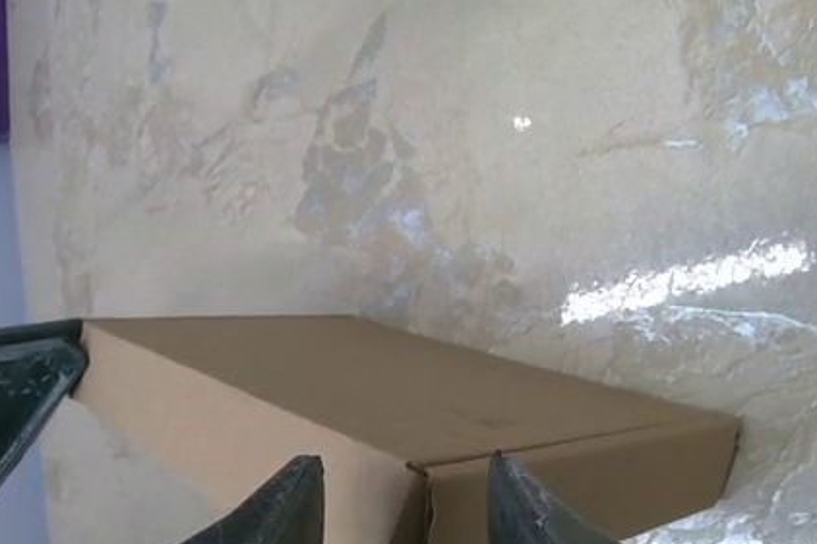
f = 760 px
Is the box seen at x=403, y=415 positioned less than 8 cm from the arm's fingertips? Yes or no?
yes
